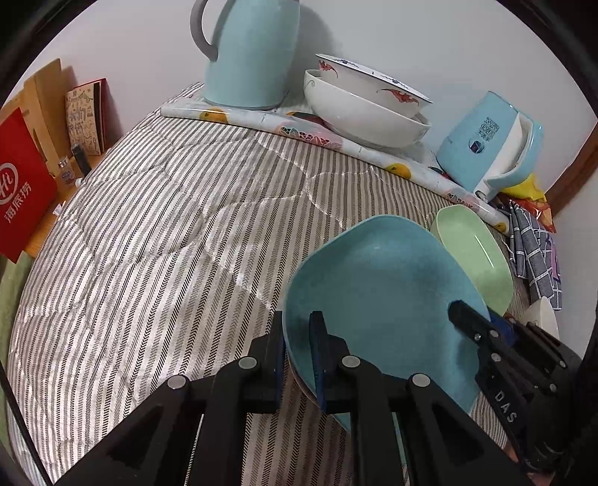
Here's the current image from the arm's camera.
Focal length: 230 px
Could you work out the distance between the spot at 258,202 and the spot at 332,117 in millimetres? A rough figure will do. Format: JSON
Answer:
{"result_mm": 152}
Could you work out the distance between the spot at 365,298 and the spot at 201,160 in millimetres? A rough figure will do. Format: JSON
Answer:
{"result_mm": 203}
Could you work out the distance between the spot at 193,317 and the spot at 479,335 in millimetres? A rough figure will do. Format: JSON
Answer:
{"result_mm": 197}
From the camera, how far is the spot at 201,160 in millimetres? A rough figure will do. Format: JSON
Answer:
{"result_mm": 208}
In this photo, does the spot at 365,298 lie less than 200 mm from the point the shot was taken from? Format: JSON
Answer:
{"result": true}
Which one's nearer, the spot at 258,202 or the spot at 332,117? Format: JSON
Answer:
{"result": "spot at 258,202"}
